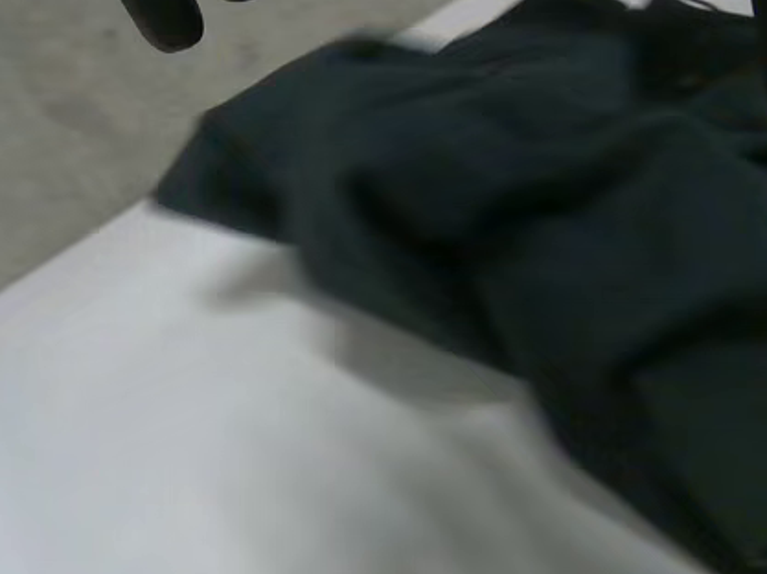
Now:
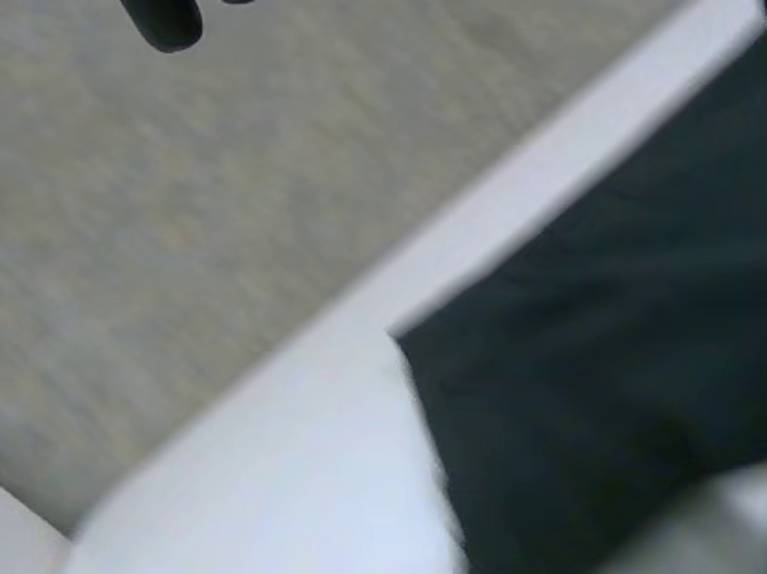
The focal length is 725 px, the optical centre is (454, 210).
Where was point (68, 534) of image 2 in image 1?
out of view
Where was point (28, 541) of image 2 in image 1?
out of view
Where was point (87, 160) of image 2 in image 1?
out of view
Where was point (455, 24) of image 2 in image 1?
[31, 100]
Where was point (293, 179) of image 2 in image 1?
out of view
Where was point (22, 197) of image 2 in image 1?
out of view
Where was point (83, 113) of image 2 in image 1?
out of view
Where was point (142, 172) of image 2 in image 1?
out of view
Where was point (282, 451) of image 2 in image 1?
out of view
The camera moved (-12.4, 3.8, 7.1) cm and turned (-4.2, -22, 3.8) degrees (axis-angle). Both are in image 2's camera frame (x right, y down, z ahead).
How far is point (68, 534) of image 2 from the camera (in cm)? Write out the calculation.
In image 1: out of view, so can't triangulate
Depth ≈ 64.7 cm
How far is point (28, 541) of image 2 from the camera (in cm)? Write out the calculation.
In image 1: out of view, so can't triangulate
Depth ≈ 59.9 cm
